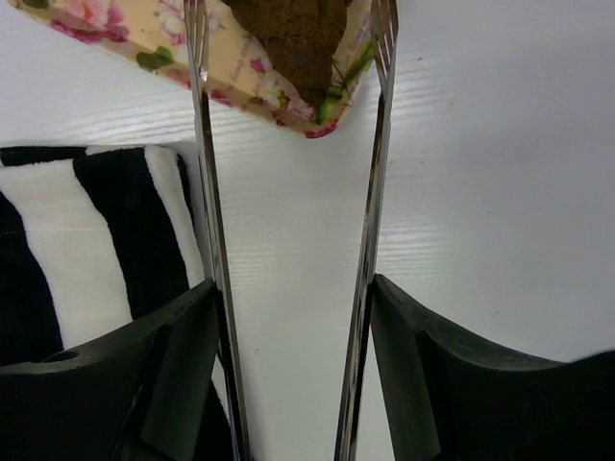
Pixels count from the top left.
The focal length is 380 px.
how much further forward from the fingertips to the brown twisted pastry at (300, 33)
Give it in inches. approx. 4.3 inches
Is the separation between the striped cloth at (99, 250) and the tool tip below 4 inches? no
